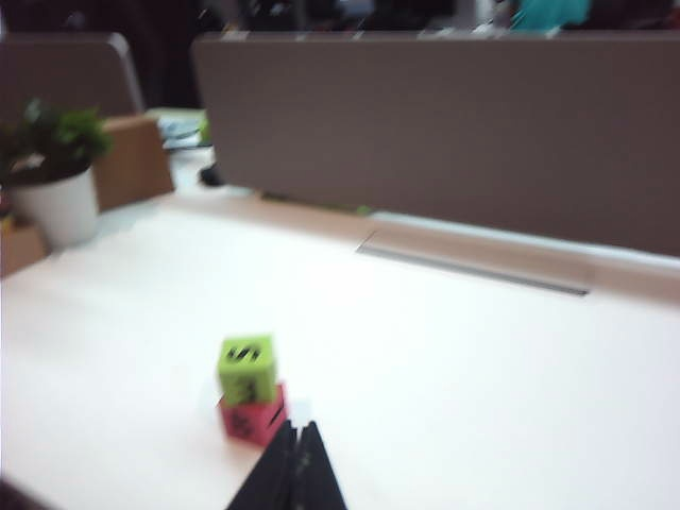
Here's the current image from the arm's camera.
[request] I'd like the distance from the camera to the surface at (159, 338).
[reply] I'd say 66.2 centimetres.
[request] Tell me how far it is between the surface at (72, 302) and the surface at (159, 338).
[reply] Somewhere around 19.3 centimetres.
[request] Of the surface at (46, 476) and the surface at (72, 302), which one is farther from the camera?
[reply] It would be the surface at (72, 302).
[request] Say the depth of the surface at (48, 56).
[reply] 116.6 centimetres or so.
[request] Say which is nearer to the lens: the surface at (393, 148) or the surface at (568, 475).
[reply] The closer one is the surface at (568, 475).
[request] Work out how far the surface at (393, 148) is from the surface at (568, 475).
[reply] Best guess: 58.8 centimetres.
